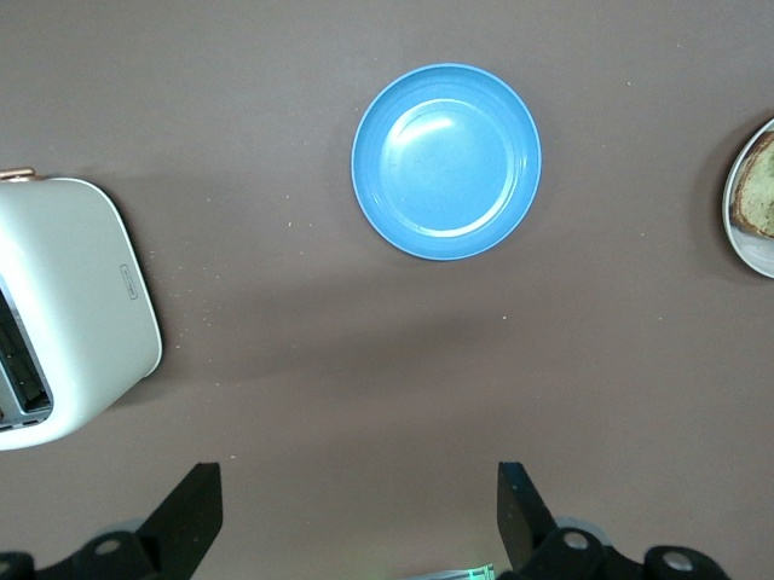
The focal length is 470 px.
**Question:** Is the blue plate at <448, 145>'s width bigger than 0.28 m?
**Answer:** No.

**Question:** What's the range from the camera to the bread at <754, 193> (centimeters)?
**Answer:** About 49.7 cm.

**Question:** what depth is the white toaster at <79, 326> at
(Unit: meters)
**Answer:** About 0.396 m from the camera.

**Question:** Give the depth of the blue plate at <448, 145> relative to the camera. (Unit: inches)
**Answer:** I'd estimate 19.5 in.

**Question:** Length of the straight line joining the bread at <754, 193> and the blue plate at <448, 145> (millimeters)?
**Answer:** ~332 mm

